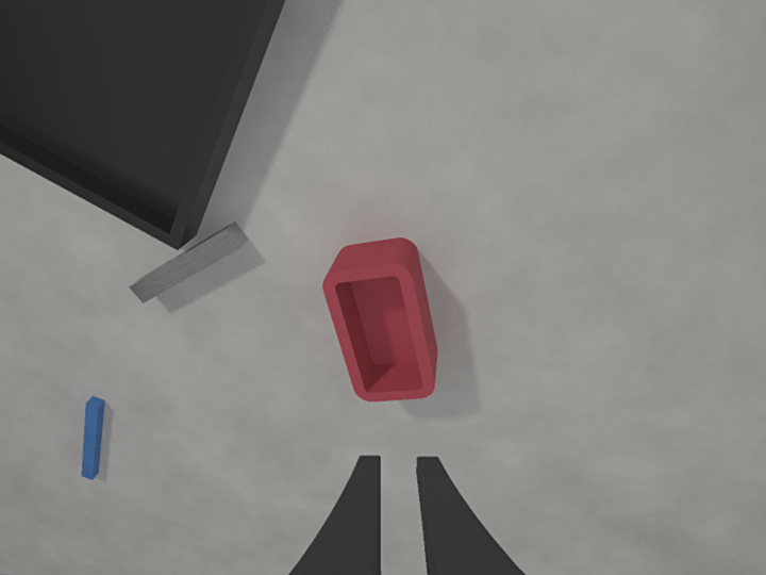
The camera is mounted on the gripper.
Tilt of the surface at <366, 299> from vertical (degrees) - 90 degrees
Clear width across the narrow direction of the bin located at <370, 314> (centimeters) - 3.6 centimetres
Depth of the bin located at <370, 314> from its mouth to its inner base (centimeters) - 2.9 centimetres
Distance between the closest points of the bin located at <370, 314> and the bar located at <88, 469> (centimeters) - 22.3 centimetres
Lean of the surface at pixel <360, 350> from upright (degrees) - 0 degrees
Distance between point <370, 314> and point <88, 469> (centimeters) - 30.9 centimetres
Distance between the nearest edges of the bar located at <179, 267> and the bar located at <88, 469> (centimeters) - 12.4 centimetres
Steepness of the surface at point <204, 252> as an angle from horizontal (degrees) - 0 degrees
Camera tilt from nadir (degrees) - 30 degrees
